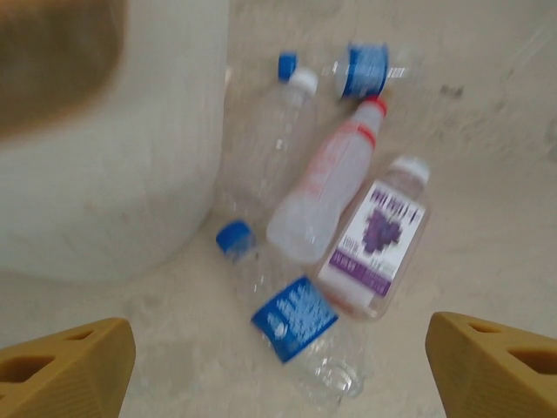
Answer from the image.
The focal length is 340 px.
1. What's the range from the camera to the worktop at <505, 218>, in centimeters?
35.8 cm
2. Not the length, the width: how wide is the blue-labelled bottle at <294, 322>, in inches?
2.0 in
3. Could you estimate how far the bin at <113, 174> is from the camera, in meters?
0.147 m
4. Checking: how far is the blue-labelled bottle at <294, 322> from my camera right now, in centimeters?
24.0 cm
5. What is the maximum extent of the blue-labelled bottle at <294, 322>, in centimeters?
17.5 cm
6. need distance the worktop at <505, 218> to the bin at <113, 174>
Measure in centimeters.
38.0 cm
